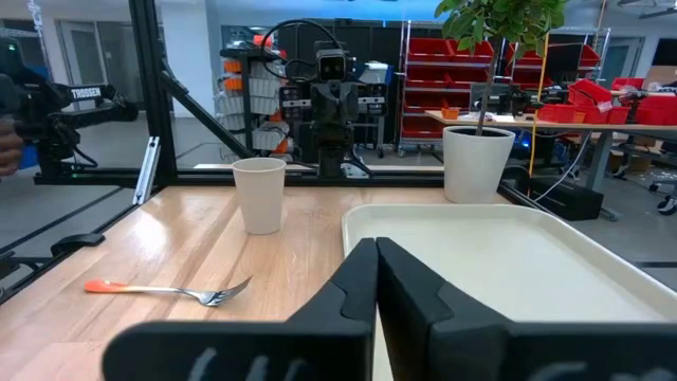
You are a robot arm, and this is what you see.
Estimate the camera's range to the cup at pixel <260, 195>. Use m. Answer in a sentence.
In camera coordinates, the cup at pixel <260, 195> has a depth of 0.498 m.
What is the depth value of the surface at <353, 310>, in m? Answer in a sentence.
Relative to the camera, the surface at <353, 310> sits at a depth of 0.062 m.
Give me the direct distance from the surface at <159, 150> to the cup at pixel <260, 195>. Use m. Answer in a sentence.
Between the surface at <159, 150> and the cup at pixel <260, 195>, the distance is 0.332 m.
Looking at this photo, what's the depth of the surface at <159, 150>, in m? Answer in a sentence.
As far as I can tell, the surface at <159, 150> is 0.694 m from the camera.
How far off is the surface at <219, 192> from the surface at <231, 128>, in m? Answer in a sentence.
Between the surface at <231, 128> and the surface at <219, 192>, the distance is 2.167 m.
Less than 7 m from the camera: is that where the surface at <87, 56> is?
Yes.
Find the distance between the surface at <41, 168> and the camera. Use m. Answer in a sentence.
Relative to the camera, the surface at <41, 168> sits at a depth of 0.709 m.
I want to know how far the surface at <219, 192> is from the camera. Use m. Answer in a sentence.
Seen from the camera, the surface at <219, 192> lies at a depth of 0.702 m.
